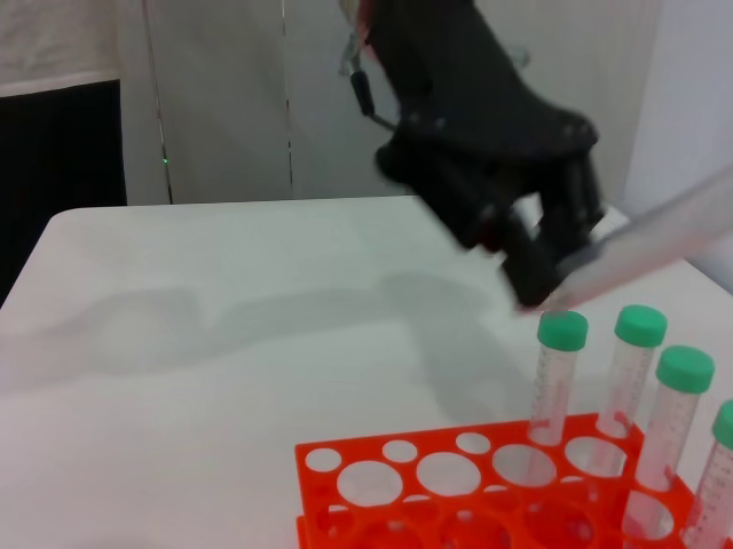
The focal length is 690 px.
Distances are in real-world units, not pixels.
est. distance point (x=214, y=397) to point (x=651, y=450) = 313mm
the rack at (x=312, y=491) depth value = 365mm
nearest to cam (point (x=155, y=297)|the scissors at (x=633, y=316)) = Not in frame
